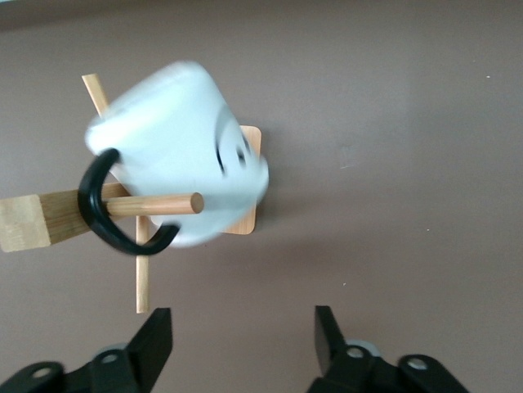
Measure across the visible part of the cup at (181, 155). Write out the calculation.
True size ≈ 8.0 cm
Edges: (130, 193), (235, 118)
Size in pixels = sqrt((235 - 130)^2 + (193 - 118)^2) = 129 px
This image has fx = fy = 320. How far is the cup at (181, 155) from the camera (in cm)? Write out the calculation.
Distance from the camera = focal length * true size / size in pixels = 320 * 8.0 / 129 = 19.8 cm
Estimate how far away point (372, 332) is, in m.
0.49
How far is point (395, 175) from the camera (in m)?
0.46
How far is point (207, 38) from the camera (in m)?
0.45
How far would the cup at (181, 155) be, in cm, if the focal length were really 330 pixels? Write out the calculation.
Distance from the camera = focal length * true size / size in pixels = 330 * 8.0 / 129 = 20.5 cm
